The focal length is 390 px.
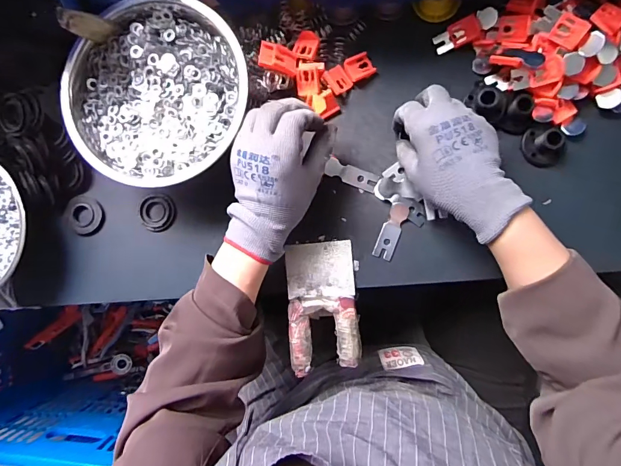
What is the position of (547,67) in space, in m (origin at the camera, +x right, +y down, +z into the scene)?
(0.235, -0.165, 0.385)

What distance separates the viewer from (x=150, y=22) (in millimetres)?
394

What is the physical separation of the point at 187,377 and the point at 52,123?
30.8 cm

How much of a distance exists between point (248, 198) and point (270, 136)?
0.061m

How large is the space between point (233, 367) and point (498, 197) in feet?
1.004

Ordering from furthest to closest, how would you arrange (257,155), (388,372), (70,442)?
(70,442) > (388,372) > (257,155)

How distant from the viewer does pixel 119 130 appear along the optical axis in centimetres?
39.8

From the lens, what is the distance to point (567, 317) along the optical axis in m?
0.330

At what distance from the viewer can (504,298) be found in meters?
0.367

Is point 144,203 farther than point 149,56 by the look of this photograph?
Yes

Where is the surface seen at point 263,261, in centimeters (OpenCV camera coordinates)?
(-4.5, 2.7, 36.9)

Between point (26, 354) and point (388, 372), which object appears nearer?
point (388, 372)

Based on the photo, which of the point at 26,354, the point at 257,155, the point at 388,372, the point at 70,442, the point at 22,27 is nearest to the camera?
the point at 257,155

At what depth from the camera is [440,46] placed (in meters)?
0.423

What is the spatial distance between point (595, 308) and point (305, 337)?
10.30 inches

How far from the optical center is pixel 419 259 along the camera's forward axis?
430mm

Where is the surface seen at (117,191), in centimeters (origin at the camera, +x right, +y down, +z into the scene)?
(-22.9, -4.9, 45.8)

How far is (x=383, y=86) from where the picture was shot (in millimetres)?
430

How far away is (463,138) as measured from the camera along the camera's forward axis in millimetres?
340

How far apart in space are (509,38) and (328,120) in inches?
8.04

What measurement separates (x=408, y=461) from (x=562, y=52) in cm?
40.0

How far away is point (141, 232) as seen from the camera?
46.0 cm

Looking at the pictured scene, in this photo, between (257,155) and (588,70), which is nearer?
(257,155)
